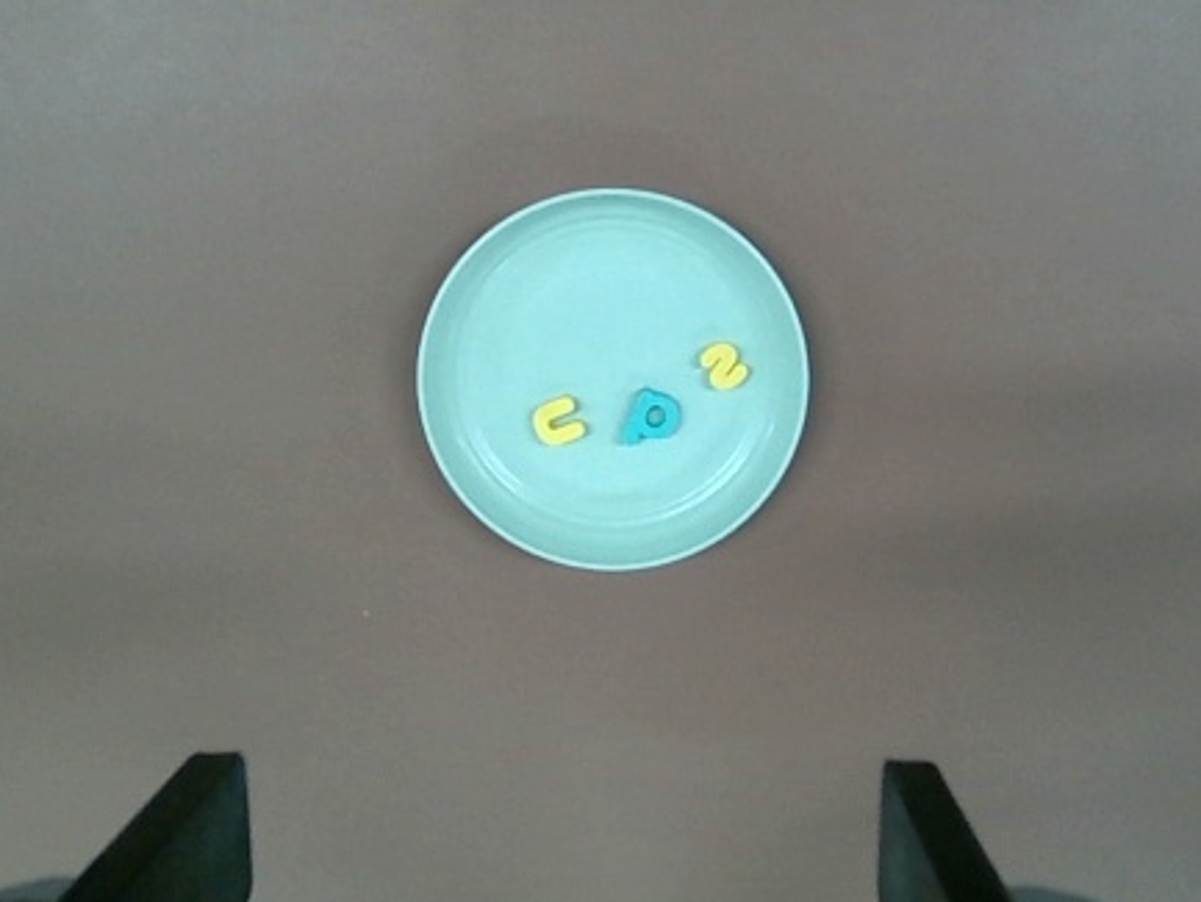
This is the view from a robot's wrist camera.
(1) Across, is the mint-green plate bigger than 0.3 m? (yes/no)
Solution: no
(2) please estimate depth for the mint-green plate
Report lengths in meters.
Solution: 0.56 m
